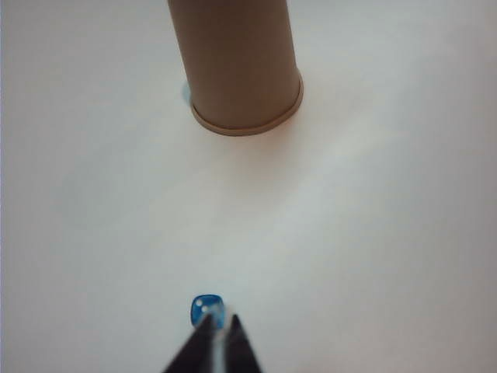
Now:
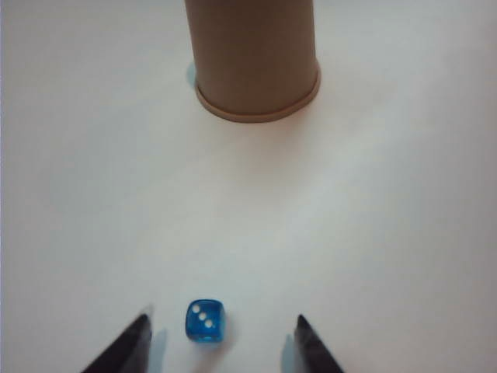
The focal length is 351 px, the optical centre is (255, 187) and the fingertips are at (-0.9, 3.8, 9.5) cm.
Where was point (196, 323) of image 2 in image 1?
[200, 315]
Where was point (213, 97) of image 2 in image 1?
[206, 114]
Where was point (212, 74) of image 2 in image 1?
[204, 92]
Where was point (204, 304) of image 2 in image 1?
[205, 298]
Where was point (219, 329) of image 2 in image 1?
[218, 318]
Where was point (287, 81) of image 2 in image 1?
[271, 98]
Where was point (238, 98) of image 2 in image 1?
[228, 113]
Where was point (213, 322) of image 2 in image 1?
[213, 313]
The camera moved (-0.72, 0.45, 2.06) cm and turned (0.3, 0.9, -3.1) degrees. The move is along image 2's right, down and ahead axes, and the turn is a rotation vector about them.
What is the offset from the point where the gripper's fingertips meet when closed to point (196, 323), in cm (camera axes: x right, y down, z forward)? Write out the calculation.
In image 1: (200, 315)
Lens distortion: small
Corrected for the turn = (200, 315) rotated by (-0.3, -0.9, 3.1) degrees = (187, 314)
Shift in x = 187 - 196 = -9 px, too small to triangulate
Depth by eye ≈ 11.6 cm
Right of the camera = (x - centre x) · depth / focal length = (196 - 255) · 11.6 / 351 = -1.9 cm
Down from the camera = (y - centre y) · depth / focal length = (323 - 187) · 11.6 / 351 = 4.5 cm
From the fingertips = (right, down, depth) - fingertips = (-1.9, 4.5, 11.6) - (-0.9, 3.8, 9.5) = (-1.0, 0.7, 2.1) cm
Would the fingertips close on that exact spot? no
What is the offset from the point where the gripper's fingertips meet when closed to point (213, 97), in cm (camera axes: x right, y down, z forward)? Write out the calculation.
In image 1: (206, 114)
Lens distortion: small
Corrected for the turn = (206, 114) rotated by (-0.3, -0.9, 3.1) degrees = (204, 113)
Shift in y = 113 - 97 = 16 px
Pixels from centre = 113 - 187 = -74 px
Depth = (focal length · move down - pixels from centre · move ahead) / shift = (351 · 0.45 - (-74) · 2.06) / 16 = (157.95 - (-152.44)) / 16 = 310.39 / 16 = 19.4 cm
Right of the camera = (x - centre x) · depth / focal length = (213 - 255) · 19.4 / 351 = -2.3 cm
Down from the camera = (y - centre y) · depth / focal length = (97 - 187) · 19.4 / 351 = -5.0 cm
From the fingertips = (right, down, depth) - fingertips = (-2.3, -5.0, 19.4) - (-0.9, 3.8, 9.5) = (-1.4, -8.8, 9.9) cm
Would the fingertips close on that exact spot? no
